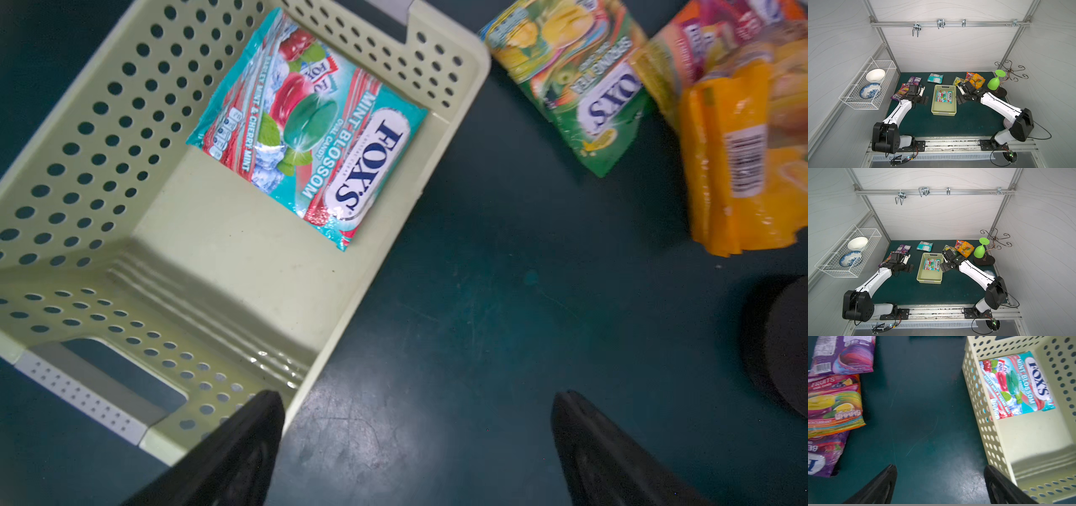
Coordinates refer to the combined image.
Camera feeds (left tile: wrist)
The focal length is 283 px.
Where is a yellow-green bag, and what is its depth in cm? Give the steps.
Position in the image: (577, 88)
Edges: (536, 108), (637, 24)
Size in the image = √((637 - 536)² + (108 - 24)²) = 131 px
True size ≈ 12.3 cm
Distance from the camera = focal length · true size / size in the image = 283 · 12.3 / 131 = 26.6 cm
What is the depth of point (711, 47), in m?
0.257
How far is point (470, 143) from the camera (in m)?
0.272
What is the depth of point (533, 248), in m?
0.265
